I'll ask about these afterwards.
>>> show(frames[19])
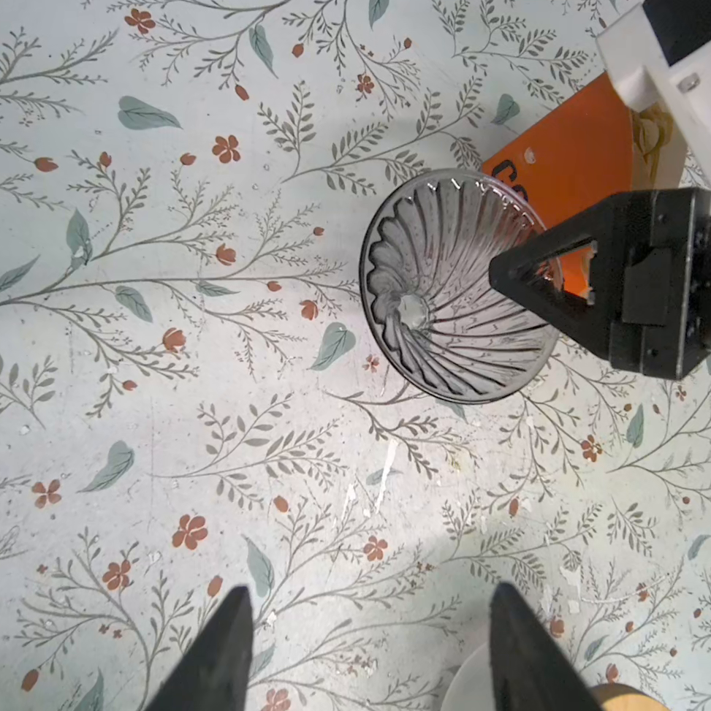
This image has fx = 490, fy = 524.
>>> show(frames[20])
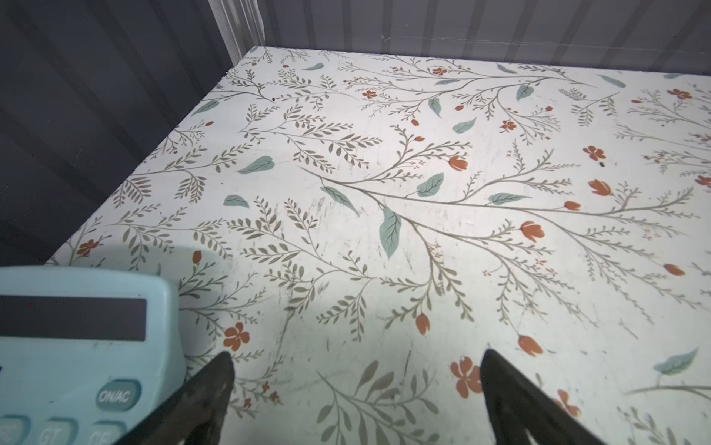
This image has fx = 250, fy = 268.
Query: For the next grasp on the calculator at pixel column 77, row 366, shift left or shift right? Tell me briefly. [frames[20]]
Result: Left, I think.
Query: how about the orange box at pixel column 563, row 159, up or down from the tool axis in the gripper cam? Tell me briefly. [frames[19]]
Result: Up, as the camera sees it.
